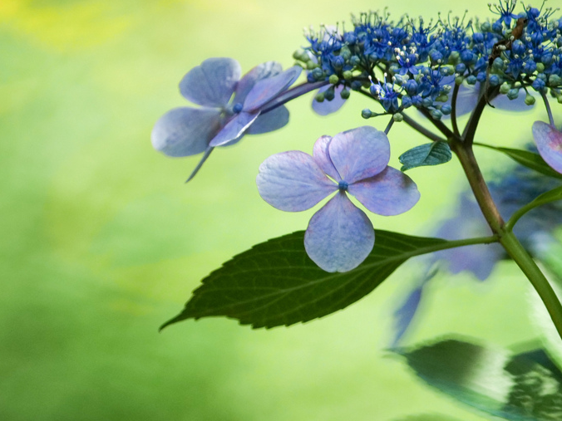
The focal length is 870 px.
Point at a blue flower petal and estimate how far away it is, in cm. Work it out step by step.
Position in the image: (339, 236)
Edge pixels: (332, 271), (344, 193)
Apparent size = sqrt((344 - 332)^2 + (271 - 193)^2) = 79 px
Actual size ≈ 1.5 cm
Distance from the camera = focal length * actual size / apparent size = 870 * 1.5 / 79 = 16.5 cm
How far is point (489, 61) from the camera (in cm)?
17.0
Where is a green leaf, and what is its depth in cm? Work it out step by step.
Position in the image: (297, 281)
Edge pixels: (162, 327), (489, 238)
Apparent size = sqrt((489 - 162)^2 + (327 - 238)^2) = 339 px
Actual size ≈ 7.3 cm
Distance from the camera = focal length * actual size / apparent size = 870 * 7.3 / 339 = 18.7 cm
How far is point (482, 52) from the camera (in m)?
0.173
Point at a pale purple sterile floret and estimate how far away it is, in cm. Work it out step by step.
Position in the image: (340, 178)
Edge pixels: (259, 193), (418, 193)
Apparent size = 418 - 259 = 159 px
Actual size ≈ 3.0 cm
Distance from the camera = focal length * actual size / apparent size = 870 * 3.0 / 159 = 16.4 cm
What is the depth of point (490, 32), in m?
0.174
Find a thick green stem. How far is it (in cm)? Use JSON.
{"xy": [519, 252], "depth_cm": 17.7}
